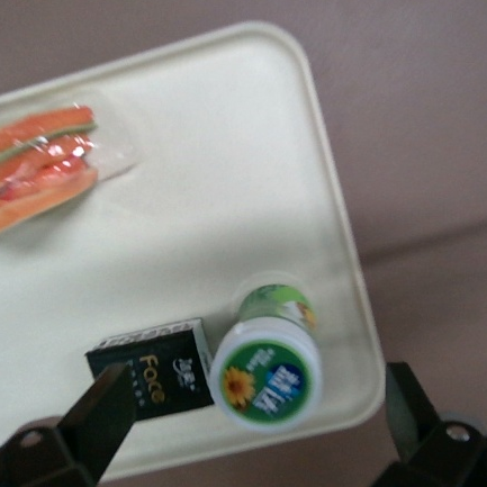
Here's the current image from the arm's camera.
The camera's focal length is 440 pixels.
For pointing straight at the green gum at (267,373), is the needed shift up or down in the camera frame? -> Down
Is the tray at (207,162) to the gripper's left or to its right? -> Left
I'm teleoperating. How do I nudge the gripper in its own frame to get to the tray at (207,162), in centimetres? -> 4.5 centimeters to the left, 7.3 centimeters up and 13.5 centimeters forward
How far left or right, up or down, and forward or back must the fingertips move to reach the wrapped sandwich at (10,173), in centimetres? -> 13.6 centimeters to the left, 6.7 centimeters up and 7.6 centimeters forward
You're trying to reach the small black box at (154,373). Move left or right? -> Left
